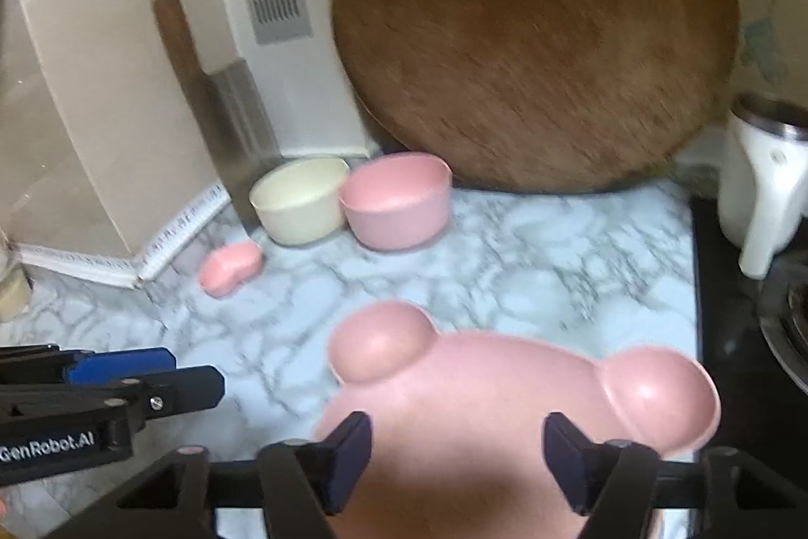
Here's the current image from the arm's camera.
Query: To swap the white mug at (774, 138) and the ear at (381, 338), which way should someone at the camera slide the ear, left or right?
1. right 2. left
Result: 1
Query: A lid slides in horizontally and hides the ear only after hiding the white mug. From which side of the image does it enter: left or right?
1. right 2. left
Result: 1
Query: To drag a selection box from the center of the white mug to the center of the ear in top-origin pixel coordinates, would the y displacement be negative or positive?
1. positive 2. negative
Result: 1
